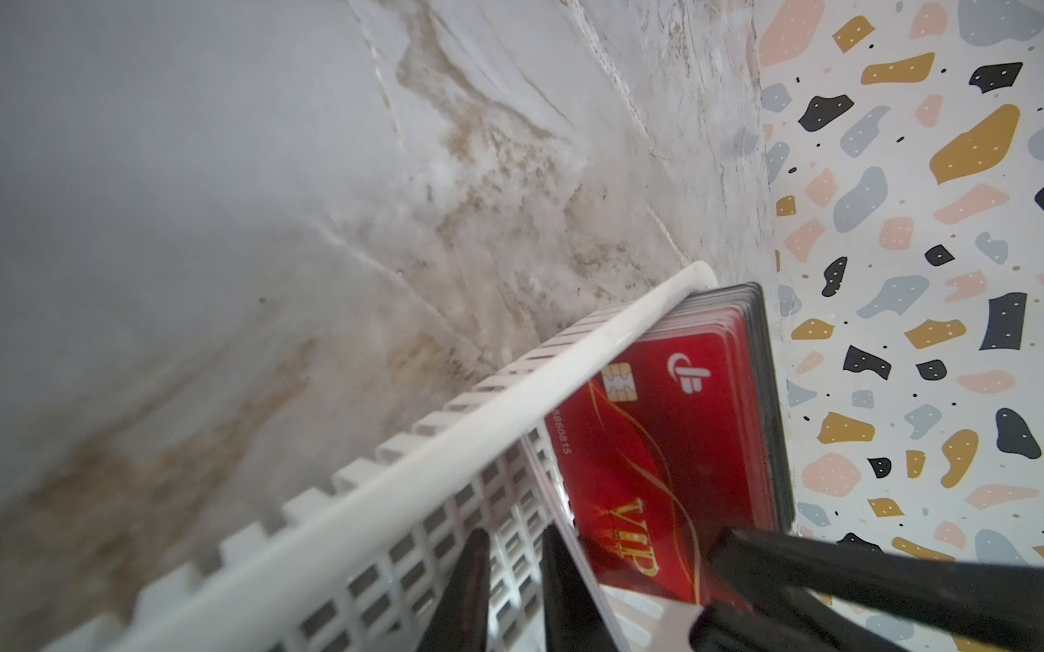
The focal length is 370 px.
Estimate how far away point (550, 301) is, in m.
0.128
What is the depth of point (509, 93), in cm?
11.8
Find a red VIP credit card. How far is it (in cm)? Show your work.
Location: (658, 438)
Opposite edges: (564, 483), (765, 448)
Apparent size = √((765 - 564)² + (483 - 448)²) = 204 px
True size ≈ 5.8 cm
Distance from the camera = focal length · true size / apparent size = 370 · 5.8 / 204 = 10.5 cm
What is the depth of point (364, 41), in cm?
8.5
